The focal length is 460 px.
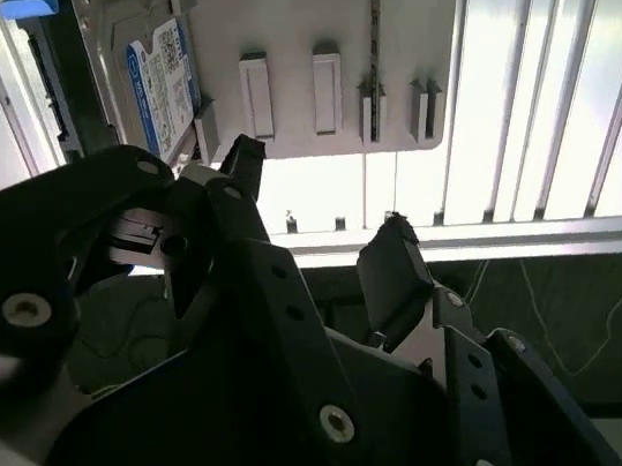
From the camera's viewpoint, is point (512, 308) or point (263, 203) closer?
point (263, 203)

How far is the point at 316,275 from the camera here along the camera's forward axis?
1.408 m

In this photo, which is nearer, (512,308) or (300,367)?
(300,367)

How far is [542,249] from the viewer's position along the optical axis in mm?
392

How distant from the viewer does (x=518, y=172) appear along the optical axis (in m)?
0.354

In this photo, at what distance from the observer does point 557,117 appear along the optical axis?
1.083 feet

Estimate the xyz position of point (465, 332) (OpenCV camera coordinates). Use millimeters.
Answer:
(37, 24, 113)

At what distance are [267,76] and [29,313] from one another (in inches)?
10.37

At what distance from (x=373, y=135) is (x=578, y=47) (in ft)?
0.482

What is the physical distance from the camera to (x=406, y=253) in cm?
13.6

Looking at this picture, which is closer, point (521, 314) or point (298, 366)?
point (298, 366)

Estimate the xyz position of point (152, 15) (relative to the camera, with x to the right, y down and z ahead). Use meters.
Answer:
(-0.078, -0.107, 0.219)

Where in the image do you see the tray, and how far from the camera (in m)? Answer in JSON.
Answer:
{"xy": [305, 8], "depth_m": 0.282}

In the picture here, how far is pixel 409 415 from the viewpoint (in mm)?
81

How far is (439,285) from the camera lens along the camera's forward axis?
127 millimetres

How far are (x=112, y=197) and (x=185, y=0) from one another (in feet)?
0.701

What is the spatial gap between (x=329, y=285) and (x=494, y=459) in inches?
53.60

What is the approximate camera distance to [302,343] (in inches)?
2.90

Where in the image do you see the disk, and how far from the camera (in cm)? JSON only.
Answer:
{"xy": [162, 83], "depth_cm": 22.8}
